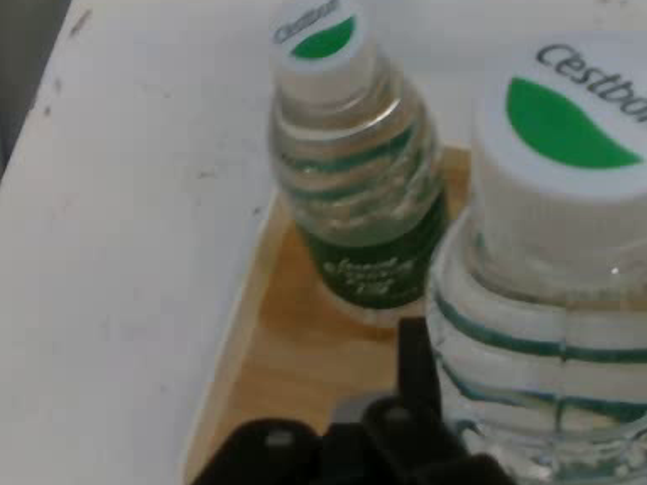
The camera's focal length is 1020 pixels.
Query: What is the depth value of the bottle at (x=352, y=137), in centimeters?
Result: about 32.2 centimeters
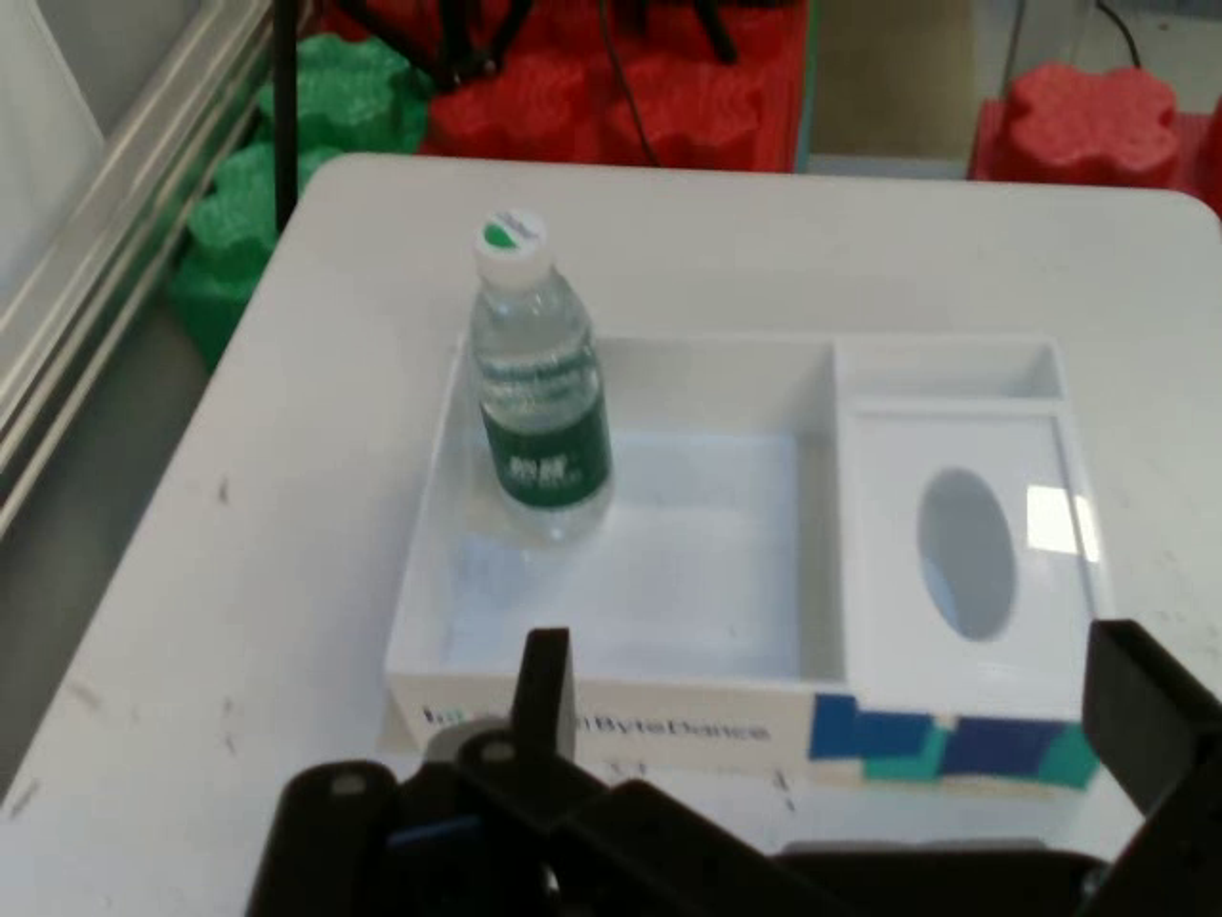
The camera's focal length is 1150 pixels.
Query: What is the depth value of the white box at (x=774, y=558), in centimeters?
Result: about 59.2 centimeters
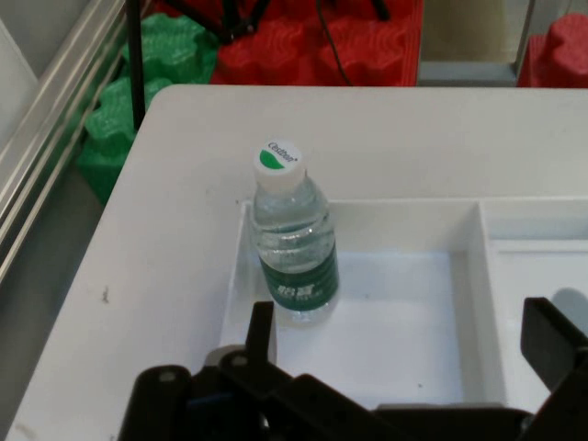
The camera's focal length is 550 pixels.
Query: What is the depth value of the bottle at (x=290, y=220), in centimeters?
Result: about 36.9 centimeters
